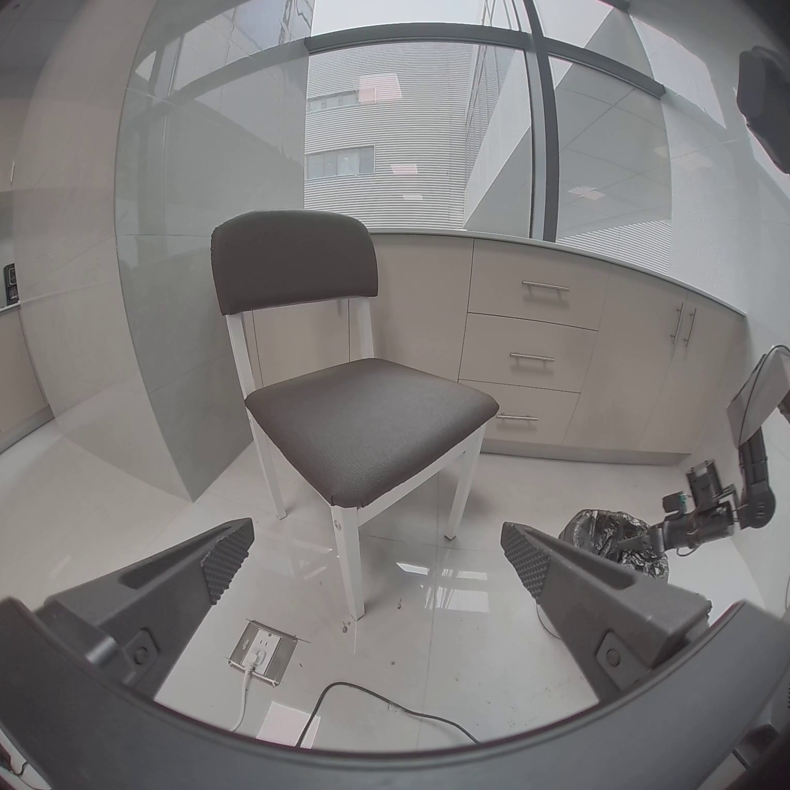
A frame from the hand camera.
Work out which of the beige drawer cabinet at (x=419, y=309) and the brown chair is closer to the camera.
brown chair
